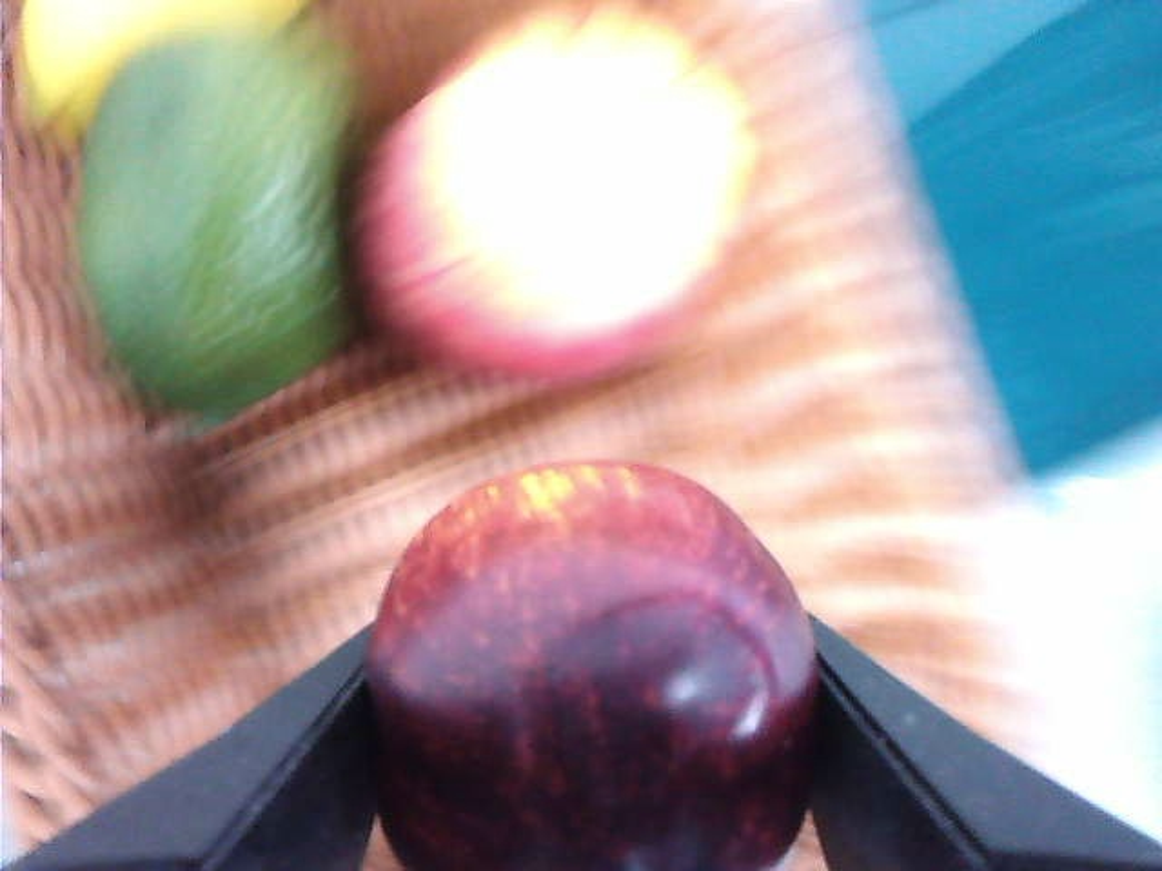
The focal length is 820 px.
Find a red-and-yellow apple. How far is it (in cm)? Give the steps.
Position in the image: (563, 193)
Opposite edges: (440, 83), (680, 323)
Size in pixels = √((680 - 440)² + (323 - 83)²) = 339 px
Physical size ≈ 6.9 cm
Depth = focal length · physical size / size in pixels = 820 · 6.9 / 339 = 16.7 cm
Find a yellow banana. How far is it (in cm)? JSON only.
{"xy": [108, 46], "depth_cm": 18.1}
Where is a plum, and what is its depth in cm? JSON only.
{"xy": [594, 670], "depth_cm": 8.3}
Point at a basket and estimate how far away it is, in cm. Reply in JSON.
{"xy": [601, 447], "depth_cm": 23.2}
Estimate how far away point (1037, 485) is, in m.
0.264
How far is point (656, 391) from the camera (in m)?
0.235
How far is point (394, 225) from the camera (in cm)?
16.3
